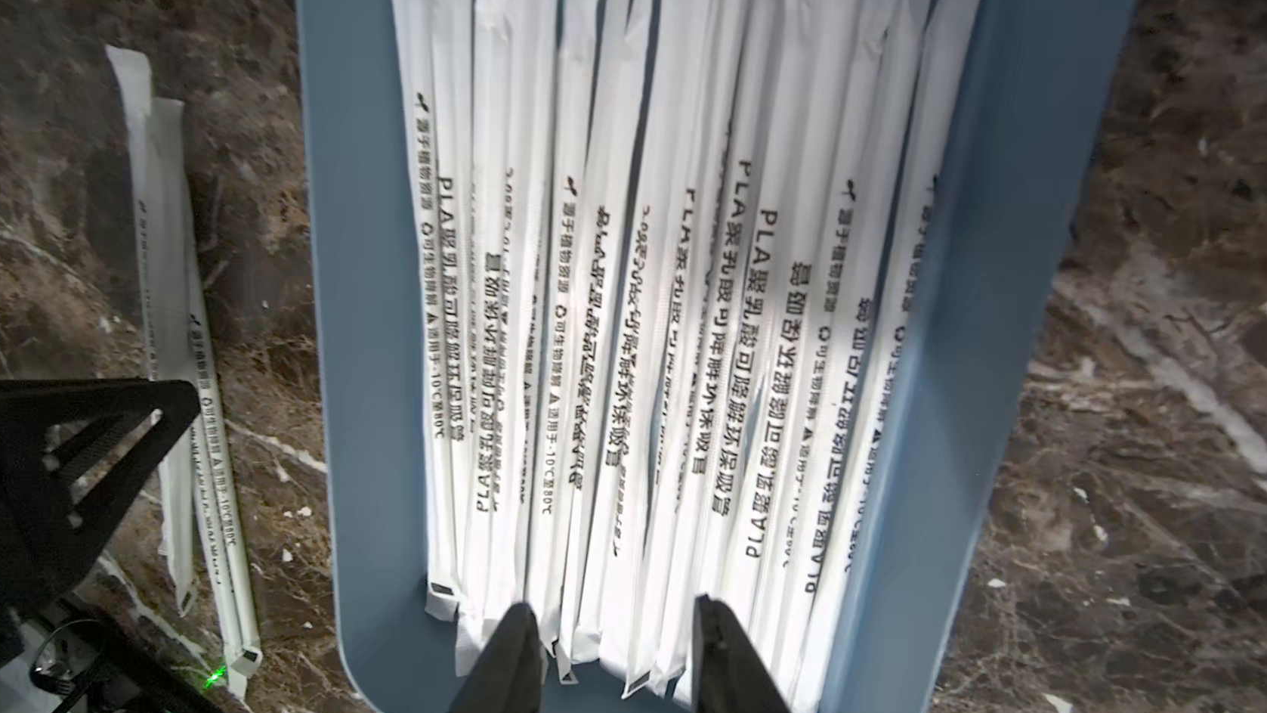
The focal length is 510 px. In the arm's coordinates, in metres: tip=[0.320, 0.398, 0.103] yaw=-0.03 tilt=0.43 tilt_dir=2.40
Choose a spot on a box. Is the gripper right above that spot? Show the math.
Box: at (347, 258)
Going straight down, the gripper lands at: (690, 452)
Error right in the picture ≈ -0.105 m
Error up in the picture ≈ 0.058 m
Picture right, in the arm's axes = (cos(yaw), sin(yaw)) = (cos(-0.03), sin(-0.03)) = (1.000, -0.030)
Picture up, in the arm's axes = (-sin(yaw), cos(yaw)) = (0.030, 1.000)
Move = error right * picture right + error up * picture up = -0.105 * (1.000, -0.030) + 0.058 * (0.030, 1.000) = (-0.103, 0.061) m
Target = tip + move = (0.320, 0.398) + (-0.103, 0.061) = (0.217, 0.459) m
Distance to move = sqrt((-0.103)^2 + 0.061^2) = 0.120 m
Lined up (within 0.02 m)? 0.120 >= 0.02, so no
